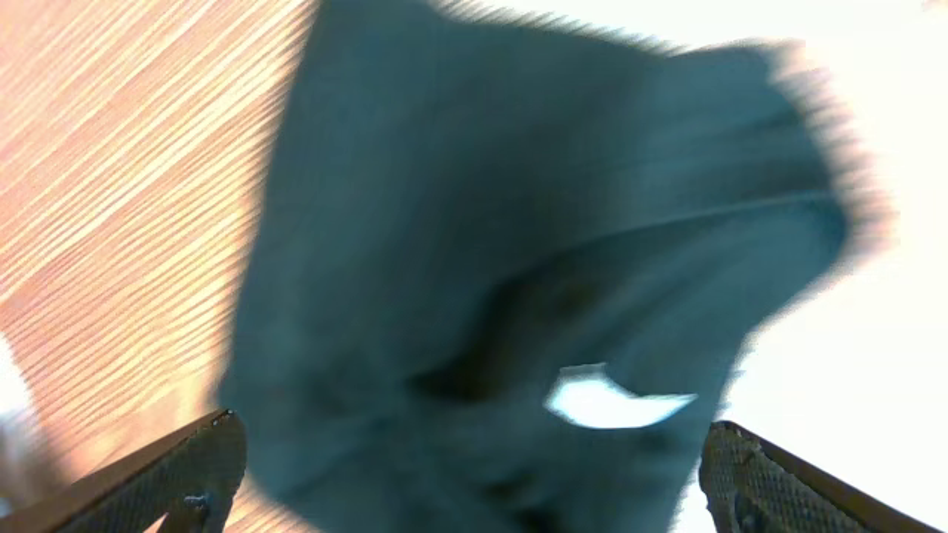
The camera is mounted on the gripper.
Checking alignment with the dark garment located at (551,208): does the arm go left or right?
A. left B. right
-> B.
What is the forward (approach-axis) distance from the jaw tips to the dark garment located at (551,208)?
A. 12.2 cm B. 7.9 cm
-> A.
